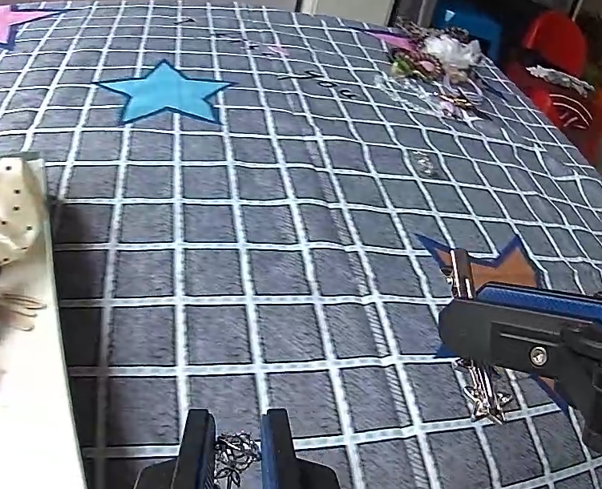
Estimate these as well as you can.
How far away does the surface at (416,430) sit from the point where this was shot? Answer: The depth is 237 mm.
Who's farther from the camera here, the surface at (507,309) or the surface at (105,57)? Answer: I'd go with the surface at (105,57).
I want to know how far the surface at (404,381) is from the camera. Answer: 257 mm.
